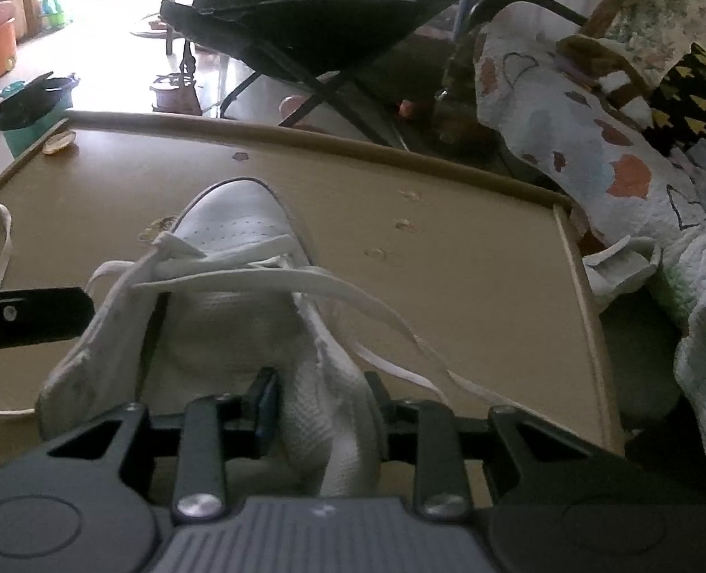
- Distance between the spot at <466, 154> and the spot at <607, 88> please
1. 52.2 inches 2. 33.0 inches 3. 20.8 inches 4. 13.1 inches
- 3.
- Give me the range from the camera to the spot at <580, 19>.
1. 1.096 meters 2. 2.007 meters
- 1.
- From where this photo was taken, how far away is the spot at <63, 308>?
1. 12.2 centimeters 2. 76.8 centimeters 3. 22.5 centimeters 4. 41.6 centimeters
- 1.
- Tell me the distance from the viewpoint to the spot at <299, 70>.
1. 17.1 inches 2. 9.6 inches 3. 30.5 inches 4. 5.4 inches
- 3.
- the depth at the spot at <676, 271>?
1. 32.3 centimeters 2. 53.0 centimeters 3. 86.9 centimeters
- 2.
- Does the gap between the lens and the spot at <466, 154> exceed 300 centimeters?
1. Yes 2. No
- 2.
